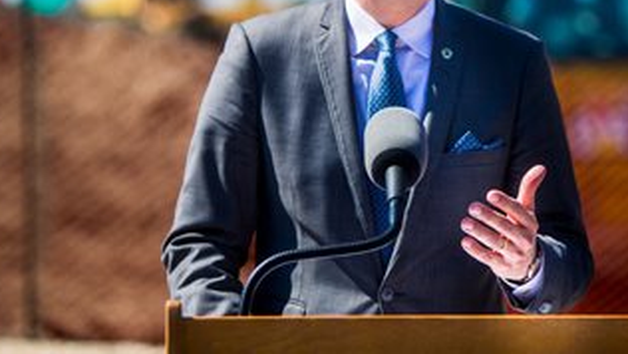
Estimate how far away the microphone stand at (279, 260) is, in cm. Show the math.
Endpoints: (241, 314), (410, 187)
True size ≈ 33.8 cm
Size in the image = √((410 - 241)² + (314 - 187)²) = 211 px
Focal length ≈ 2430 px
Distance = focal length × true size / size in the image = 2430 × 33.8 / 211 = 389.3 cm
